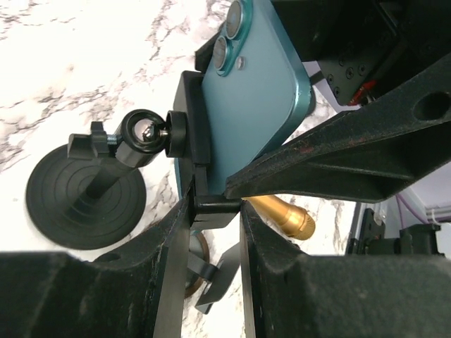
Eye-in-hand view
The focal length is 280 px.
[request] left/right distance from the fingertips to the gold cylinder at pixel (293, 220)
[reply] 10.2 cm to the right
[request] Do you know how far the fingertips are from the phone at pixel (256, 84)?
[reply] 7.0 cm
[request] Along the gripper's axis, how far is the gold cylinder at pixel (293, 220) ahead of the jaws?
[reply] 12.2 cm
